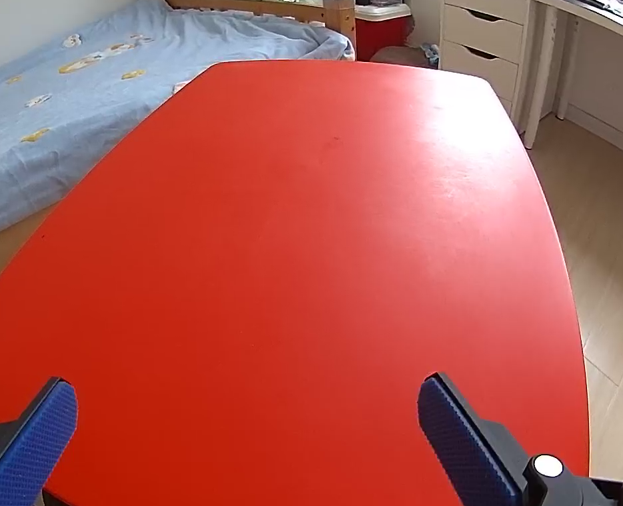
**Can you tell how far the blue sheet at (x=32, y=113) is from the camera?**
82.2 centimetres

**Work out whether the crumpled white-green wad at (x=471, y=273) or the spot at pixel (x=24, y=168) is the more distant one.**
Not in the image

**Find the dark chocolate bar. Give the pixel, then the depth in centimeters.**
Can't see any dark chocolate bar

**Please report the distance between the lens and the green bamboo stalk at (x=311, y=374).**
Green bamboo stalk not found

**Camera distance of the spot at pixel (x=277, y=5)?**
106.7 centimetres

